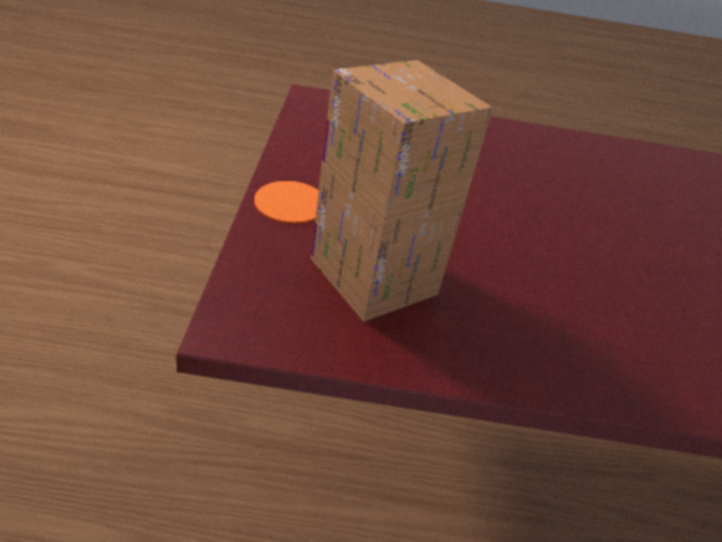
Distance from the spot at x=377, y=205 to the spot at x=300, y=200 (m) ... 0.273 m
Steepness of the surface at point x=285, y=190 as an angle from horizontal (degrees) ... 0 deg
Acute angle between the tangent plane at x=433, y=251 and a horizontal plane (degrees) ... 90 deg
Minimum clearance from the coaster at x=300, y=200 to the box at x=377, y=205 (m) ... 0.070 m
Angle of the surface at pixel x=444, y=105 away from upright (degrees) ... 90 deg
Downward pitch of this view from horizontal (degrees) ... 39 deg
